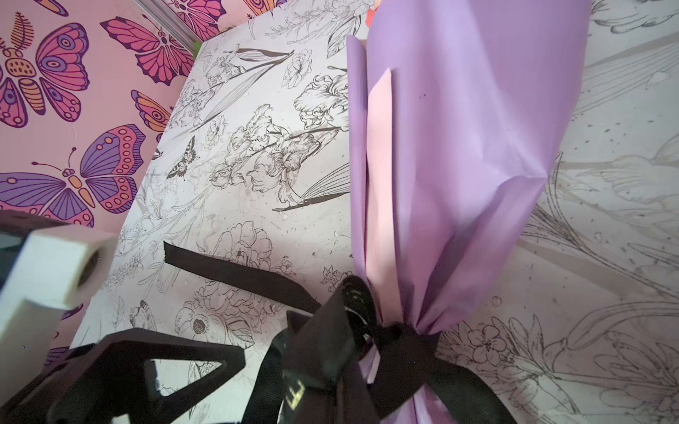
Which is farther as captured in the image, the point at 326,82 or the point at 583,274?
the point at 326,82

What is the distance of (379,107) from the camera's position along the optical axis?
0.146 metres

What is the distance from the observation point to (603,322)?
13.5 centimetres

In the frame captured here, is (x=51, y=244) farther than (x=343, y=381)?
Yes

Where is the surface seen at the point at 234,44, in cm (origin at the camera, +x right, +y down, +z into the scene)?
(-20.3, -31.2, 49.2)

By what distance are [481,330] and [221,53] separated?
0.617 m

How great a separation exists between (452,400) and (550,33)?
18.9 centimetres

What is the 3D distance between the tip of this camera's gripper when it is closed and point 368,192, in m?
0.094

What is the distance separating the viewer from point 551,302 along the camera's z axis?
147 millimetres

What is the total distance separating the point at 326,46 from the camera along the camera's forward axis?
13.41 inches

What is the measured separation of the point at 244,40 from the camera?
47.6cm

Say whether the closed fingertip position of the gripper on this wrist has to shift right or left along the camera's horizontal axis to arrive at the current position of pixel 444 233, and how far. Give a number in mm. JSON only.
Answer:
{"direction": "right", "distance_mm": 67}

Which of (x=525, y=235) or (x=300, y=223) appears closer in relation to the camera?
(x=525, y=235)

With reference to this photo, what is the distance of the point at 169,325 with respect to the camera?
312mm

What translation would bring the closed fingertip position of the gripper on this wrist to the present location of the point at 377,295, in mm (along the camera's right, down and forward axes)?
(28, 0, 50)

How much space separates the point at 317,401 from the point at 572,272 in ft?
0.572

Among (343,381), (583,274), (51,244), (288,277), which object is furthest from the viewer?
(288,277)

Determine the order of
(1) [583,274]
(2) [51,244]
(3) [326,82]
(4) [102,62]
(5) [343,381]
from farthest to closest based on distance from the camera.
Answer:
(4) [102,62], (3) [326,82], (1) [583,274], (2) [51,244], (5) [343,381]

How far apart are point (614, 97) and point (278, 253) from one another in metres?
0.297

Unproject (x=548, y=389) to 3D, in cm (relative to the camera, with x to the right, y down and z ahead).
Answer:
(12.4, 9.8, 13.7)

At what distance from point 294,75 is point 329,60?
58mm

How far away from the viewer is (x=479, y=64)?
0.408 feet

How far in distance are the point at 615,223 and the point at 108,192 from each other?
2.440ft

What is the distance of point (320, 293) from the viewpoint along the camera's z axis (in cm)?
22.4

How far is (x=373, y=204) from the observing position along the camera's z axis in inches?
5.97

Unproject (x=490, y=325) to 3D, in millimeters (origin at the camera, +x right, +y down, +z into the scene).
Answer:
(104, 74, 158)

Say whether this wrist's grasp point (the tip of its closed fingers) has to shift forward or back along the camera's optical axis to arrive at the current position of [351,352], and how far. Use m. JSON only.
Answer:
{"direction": "back", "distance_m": 0.019}
